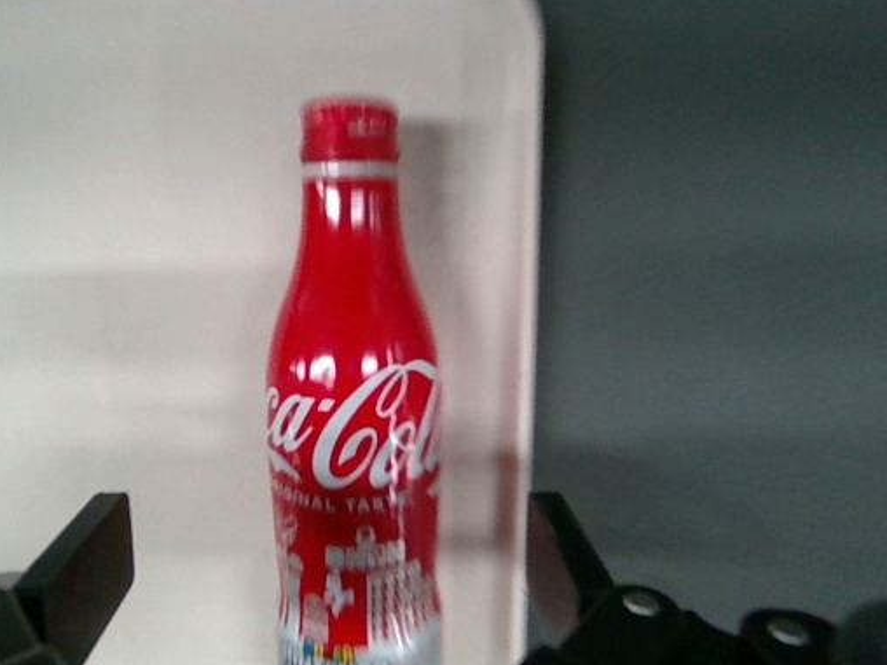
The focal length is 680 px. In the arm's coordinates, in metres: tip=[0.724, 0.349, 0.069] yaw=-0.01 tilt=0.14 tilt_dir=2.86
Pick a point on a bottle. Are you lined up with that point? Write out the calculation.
Bottle: pixel (353, 386)
Going straight down, the gripper lands at: (343, 460)
Error right in the picture ≈ 0.003 m
Error up in the picture ≈ 0.020 m
Picture right, in the arm's axes = (cos(yaw), sin(yaw)) = (cos(-0.01), sin(-0.01)) = (1.000, -0.010)
Picture up, in the arm's axes = (-sin(yaw), cos(yaw)) = (0.010, 1.000)
Move = error right · picture right + error up · picture up = 0.003 · (1.000, -0.010) + 0.020 · (0.010, 1.000) = (0.003, 0.020) m
Goal = tip + move = (0.724, 0.349) + (0.003, 0.020) = (0.727, 0.369) m
Length of the move = √(0.003² + 0.020²) = 0.02022 m
Lined up (within 0.02 m)? 0.02022 ≥ 0.02, so no
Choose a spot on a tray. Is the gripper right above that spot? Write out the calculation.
Tray: pixel (28, 330)
Going straight down, the gripper lands at: (343, 460)
Error right in the picture ≈ -0.133 m
Error up in the picture ≈ 0.025 m
Picture right, in the arm's axes = (cos(yaw), sin(yaw)) = (cos(-0.01), sin(-0.01)) = (1.000, -0.010)
Picture up, in the arm's axes = (-sin(yaw), cos(yaw)) = (0.010, 1.000)
Move = error right · picture right + error up · picture up = -0.133 · (1.000, -0.010) + 0.025 · (0.010, 1.000) = (-0.133, 0.026) m
Goal = tip + move = (0.724, 0.349) + (-0.133, 0.026) = (0.591, 0.375) m
Length of the move = √((-0.133)² + 0.026²) = 0.136 m
Lined up (within 0.02 m)? 0.136 ≥ 0.02, so no
